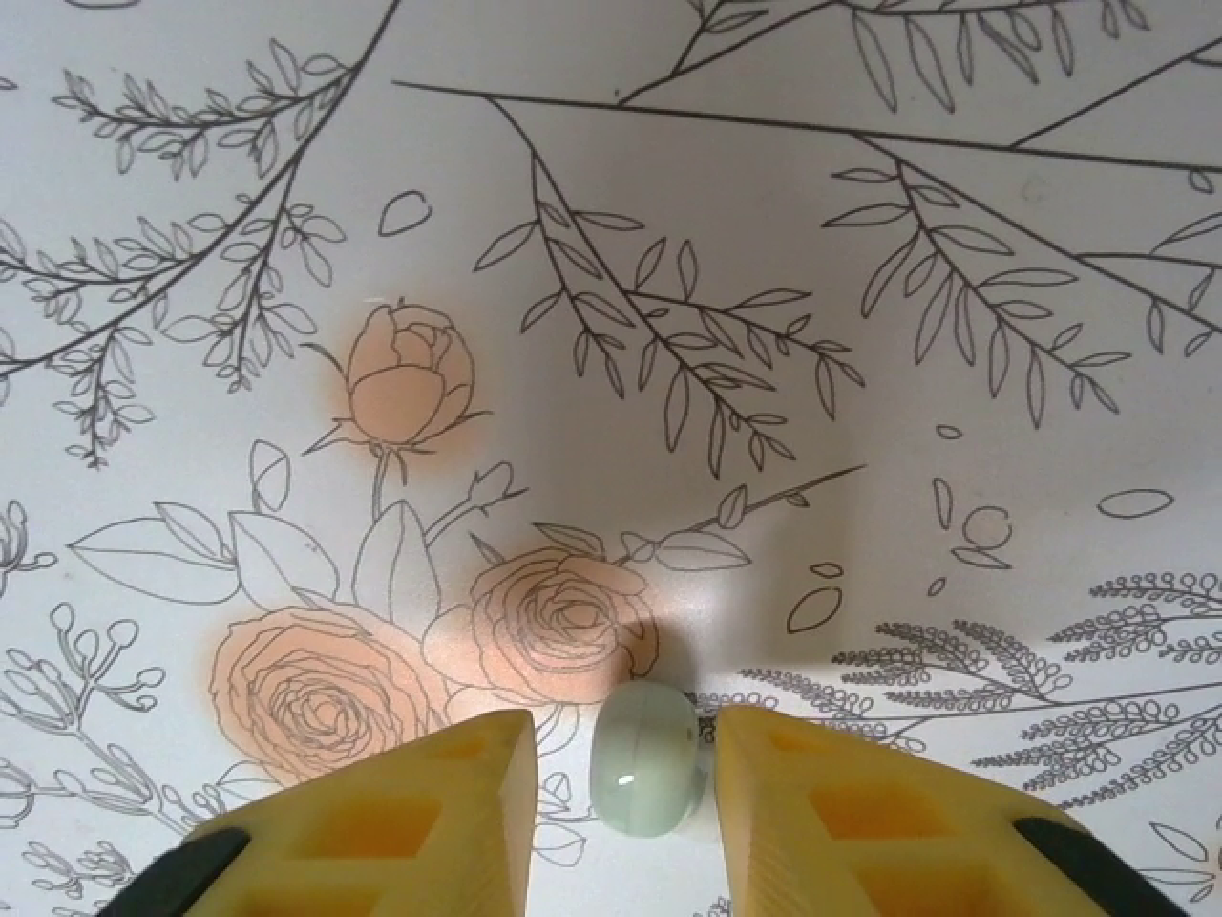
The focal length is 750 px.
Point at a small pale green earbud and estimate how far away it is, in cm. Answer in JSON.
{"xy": [646, 759], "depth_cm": 9.4}
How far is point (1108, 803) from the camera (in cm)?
10.4
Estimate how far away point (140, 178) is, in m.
0.086
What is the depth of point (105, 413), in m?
0.099
